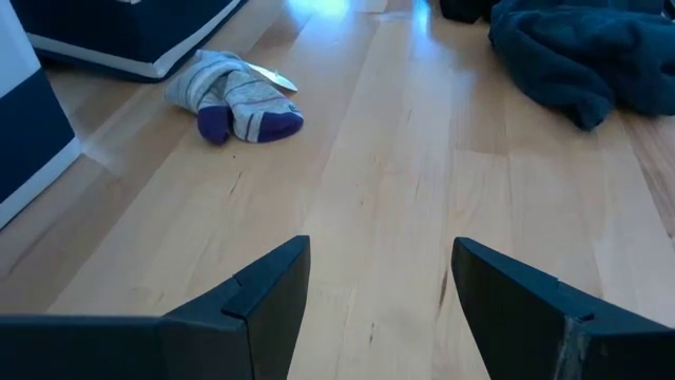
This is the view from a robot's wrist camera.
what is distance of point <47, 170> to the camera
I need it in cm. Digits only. 27.4
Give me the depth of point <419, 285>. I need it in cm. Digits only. 21.2
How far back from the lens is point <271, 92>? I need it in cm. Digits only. 30.8
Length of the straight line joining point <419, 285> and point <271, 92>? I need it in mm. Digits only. 209
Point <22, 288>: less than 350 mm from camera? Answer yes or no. Yes
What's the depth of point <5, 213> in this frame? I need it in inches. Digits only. 9.9
